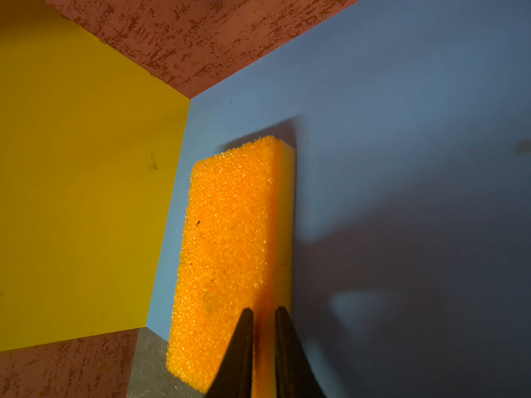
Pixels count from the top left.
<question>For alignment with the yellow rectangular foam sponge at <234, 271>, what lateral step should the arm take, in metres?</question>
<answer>That's 0.011 m to the left.</answer>
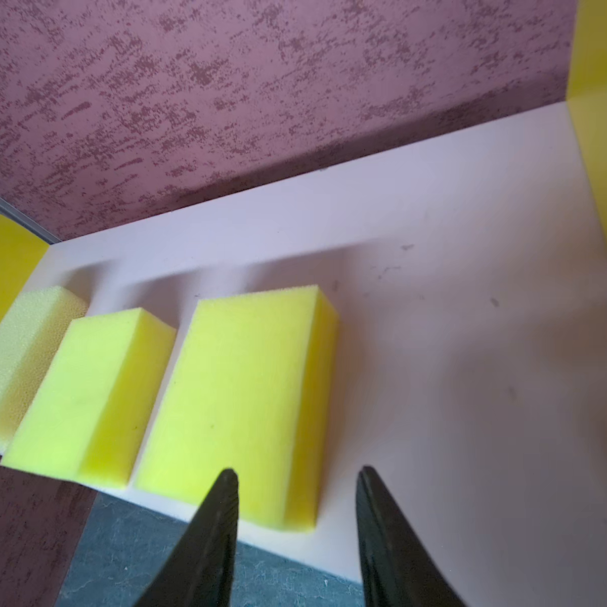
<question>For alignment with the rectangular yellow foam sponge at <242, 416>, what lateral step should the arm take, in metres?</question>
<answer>That's 0.018 m to the left.</answer>
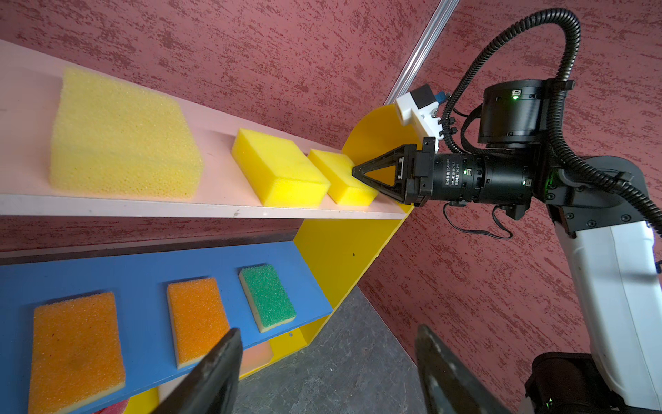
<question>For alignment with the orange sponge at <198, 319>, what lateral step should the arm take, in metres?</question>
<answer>That's 0.189 m to the left.</answer>
